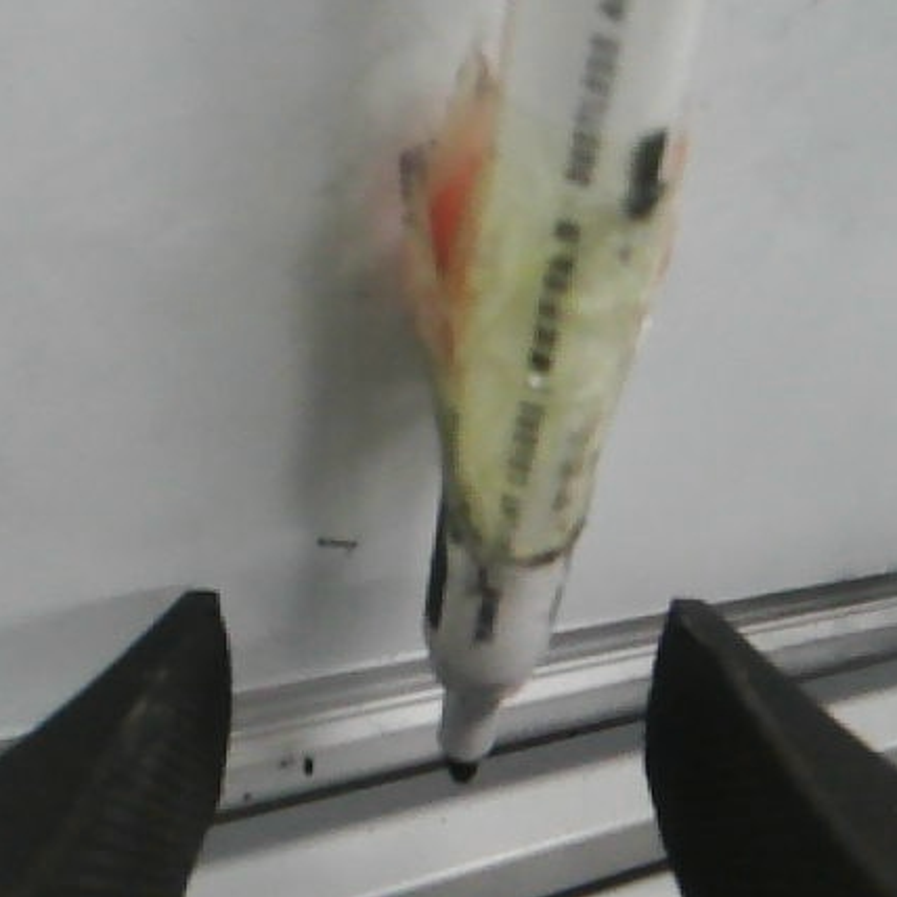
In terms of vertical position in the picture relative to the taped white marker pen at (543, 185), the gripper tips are further down.
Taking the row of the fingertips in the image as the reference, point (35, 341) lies above it.
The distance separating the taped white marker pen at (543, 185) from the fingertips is 57 mm.
